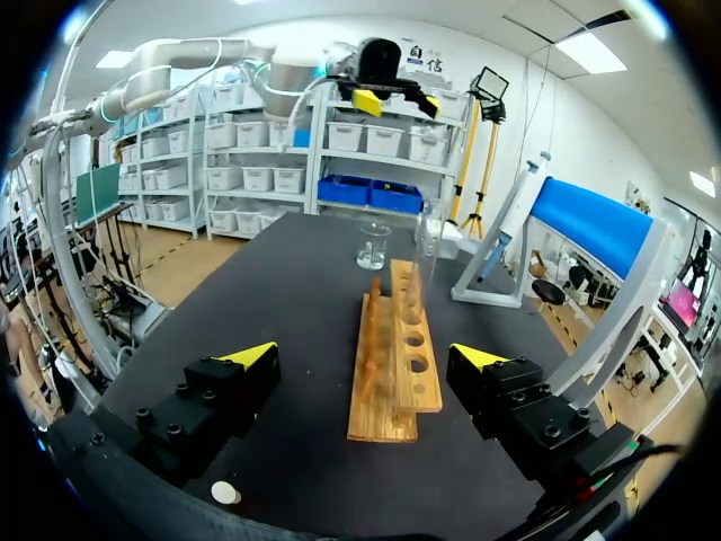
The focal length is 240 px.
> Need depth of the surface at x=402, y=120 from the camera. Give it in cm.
192.7
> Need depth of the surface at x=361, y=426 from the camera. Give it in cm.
19.0
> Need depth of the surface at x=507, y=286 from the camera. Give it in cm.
50.5
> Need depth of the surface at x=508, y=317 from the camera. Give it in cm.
39.4
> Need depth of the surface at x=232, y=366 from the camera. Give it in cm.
6.6
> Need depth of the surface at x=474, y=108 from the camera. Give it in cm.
142.0
